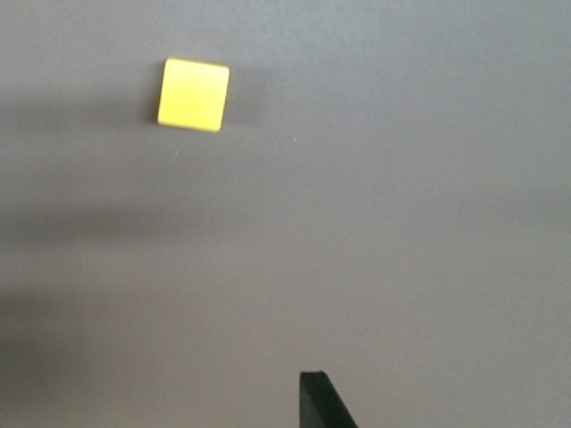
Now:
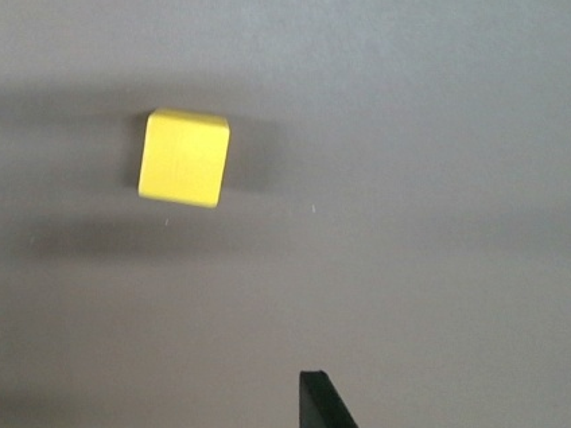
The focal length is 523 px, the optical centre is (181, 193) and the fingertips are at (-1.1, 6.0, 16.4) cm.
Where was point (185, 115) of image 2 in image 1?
[193, 61]
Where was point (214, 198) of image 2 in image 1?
[218, 124]
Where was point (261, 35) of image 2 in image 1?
out of view
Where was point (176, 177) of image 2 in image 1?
[187, 109]
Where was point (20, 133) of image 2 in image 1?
[56, 80]
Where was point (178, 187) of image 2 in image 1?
[188, 117]
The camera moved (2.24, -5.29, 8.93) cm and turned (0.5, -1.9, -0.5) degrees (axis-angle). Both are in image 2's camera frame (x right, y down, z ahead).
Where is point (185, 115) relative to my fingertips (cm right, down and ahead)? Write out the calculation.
Match in image 1: (193, 61)
Lens distortion: small
Corrected for the turn = (193, 61) rotated by (-0.5, 1.9, 0.5) degrees = (211, 66)
Disparity in y = 66 - 115 = -49 px
Pixels from centre = 66 - 193 = -127 px
Depth = (focal length * move down - pixels from centre * move ahead) / disparity = (523 * (-5.29) - (-127) * 8.93) / (-49) = (-2766.67 - (-1134.11)) / (-49) = -1632.56 / (-49) = 33.3 cm
Right of the camera = (x - centre x) * depth / focal length = (185 - 181) * 33.3 / 523 = 0.3 cm
Down from the camera = (y - centre y) * depth / focal length = (115 - 193) * 33.3 / 523 = -5.0 cm
From the fingertips = (right, down, depth) - fingertips = (0.3, -5.0, 33.3) - (-1.1, 6.0, 16.4) = (1.4, -11.0, 16.9) cm
If I closed now, would that point be between the fingertips? no
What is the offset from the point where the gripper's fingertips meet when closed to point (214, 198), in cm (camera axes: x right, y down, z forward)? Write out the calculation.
Match in image 1: (218, 124)
Lens distortion: small
Corrected for the turn = (218, 124) rotated by (-0.5, 1.9, 0.5) degrees = (236, 129)
Disparity in y = 129 - 198 = -69 px
Pixels from centre = 129 - 193 = -64 px
Depth = (focal length * move down - pixels from centre * move ahead) / disparity = (523 * (-5.29) - (-64) * 8.93) / (-69) = (-2766.67 - (-571.52)) / (-69) = -2195.15 / (-69) = 31.8 cm
Right of the camera = (x - centre x) * depth / focal length = (214 - 181) * 31.8 / 523 = 2.0 cm
Down from the camera = (y - centre y) * depth / focal length = (198 - 193) * 31.8 / 523 = 0.3 cm
From the fingertips = (right, down, depth) - fingertips = (2.0, 0.3, 31.8) - (-1.1, 6.0, 16.4) = (3.1, -5.7, 15.4) cm
If I closed now, would that point be between the fingertips? no
